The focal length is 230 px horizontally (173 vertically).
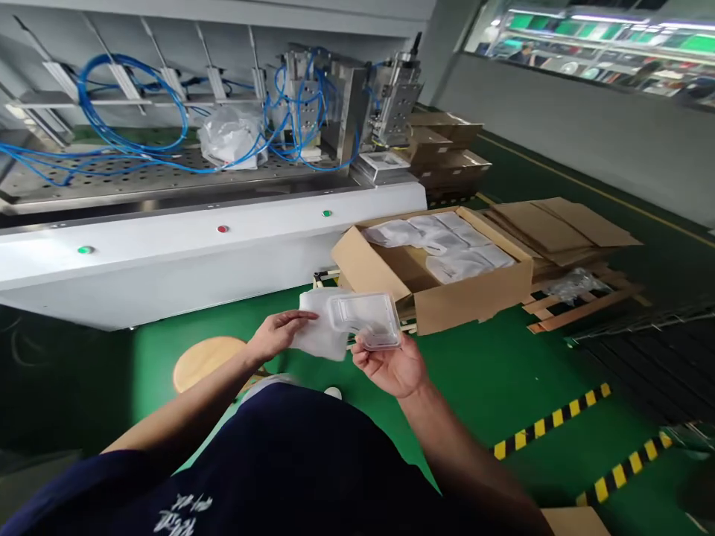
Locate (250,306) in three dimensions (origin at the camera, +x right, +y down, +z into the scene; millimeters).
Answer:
(-747, 354, 1560)

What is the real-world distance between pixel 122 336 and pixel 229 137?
66.59 inches

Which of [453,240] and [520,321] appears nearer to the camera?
[453,240]

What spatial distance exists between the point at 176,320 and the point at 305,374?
37.18 inches

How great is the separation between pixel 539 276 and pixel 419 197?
128.2cm

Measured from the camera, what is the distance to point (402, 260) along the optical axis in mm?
745

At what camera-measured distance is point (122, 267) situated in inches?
25.64

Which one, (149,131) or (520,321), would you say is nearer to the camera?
(149,131)

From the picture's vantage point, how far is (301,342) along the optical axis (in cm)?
43.1

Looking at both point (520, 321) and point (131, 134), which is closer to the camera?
point (131, 134)

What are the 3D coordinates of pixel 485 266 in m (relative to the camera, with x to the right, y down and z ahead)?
(0.393, -0.005, 0.769)

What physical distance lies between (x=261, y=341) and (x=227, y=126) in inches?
34.88

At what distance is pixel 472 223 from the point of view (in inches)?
37.11

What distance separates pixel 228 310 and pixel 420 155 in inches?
88.13

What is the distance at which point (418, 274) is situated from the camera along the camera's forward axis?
2.368 feet

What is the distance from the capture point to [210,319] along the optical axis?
1455 millimetres

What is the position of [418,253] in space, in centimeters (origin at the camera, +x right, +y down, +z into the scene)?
(21.0, -6.6, 83.8)

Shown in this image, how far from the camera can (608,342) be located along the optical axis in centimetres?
161.5

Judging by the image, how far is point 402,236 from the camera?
809 mm

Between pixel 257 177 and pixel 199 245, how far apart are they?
37.5 cm

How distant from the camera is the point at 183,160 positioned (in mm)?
801
